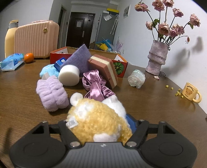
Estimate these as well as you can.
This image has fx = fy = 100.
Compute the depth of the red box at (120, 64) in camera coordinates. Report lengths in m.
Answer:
0.377 m.
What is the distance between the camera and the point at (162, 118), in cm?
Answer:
22.8 cm.
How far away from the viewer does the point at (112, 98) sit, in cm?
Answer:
14.4 cm.
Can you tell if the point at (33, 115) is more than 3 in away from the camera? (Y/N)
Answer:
Y.
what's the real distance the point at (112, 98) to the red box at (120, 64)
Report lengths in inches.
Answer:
10.6 in.
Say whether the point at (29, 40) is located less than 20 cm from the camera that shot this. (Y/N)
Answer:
N.
